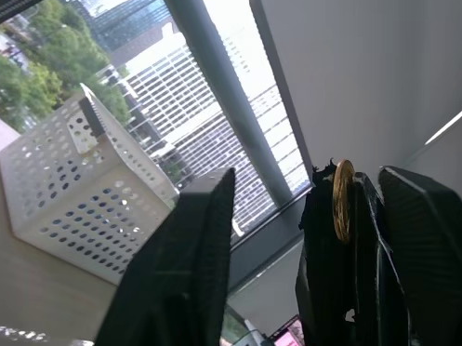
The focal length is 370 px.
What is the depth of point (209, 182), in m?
0.084
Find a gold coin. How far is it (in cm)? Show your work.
Pixel: (344, 200)
Edge pixels: (340, 239), (344, 160)
Span in the image = √((344 − 340)² + (239 − 160)²) = 79 px
Real span ≈ 2.2 cm
Depth = focal length × real span ÷ span in the image = 370 × 2.2 ÷ 79 = 10.3 cm
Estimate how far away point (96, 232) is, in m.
0.503
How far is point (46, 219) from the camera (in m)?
0.448
